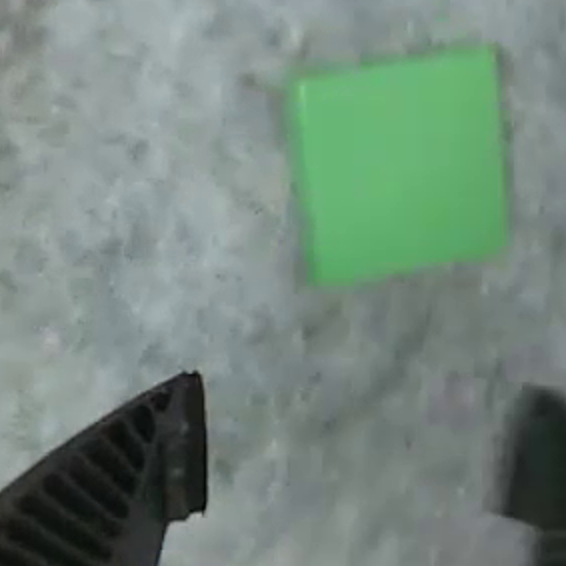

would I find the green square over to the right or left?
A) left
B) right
B)
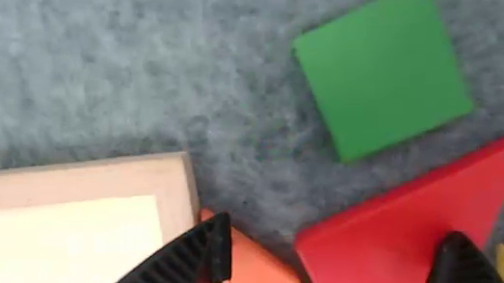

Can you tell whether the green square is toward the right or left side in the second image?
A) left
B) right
B)
